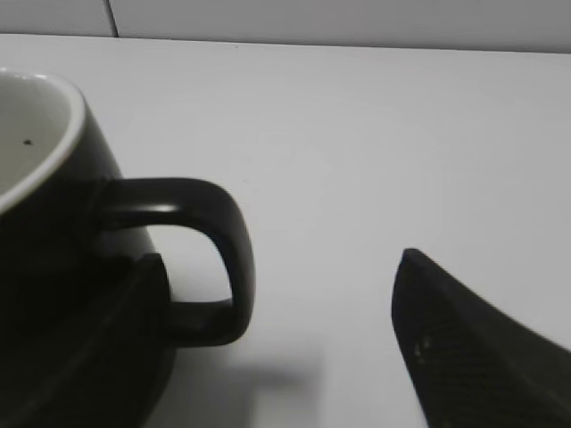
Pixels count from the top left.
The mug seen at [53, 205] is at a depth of eight centimetres.
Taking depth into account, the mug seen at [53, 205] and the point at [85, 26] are thirty-four centimetres apart.
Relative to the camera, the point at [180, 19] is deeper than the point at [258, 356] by twenty centimetres.
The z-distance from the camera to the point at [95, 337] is eight centimetres.
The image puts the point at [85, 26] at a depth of thirty-seven centimetres.
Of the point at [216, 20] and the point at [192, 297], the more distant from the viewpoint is the point at [216, 20].
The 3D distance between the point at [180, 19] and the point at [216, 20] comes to three centimetres.
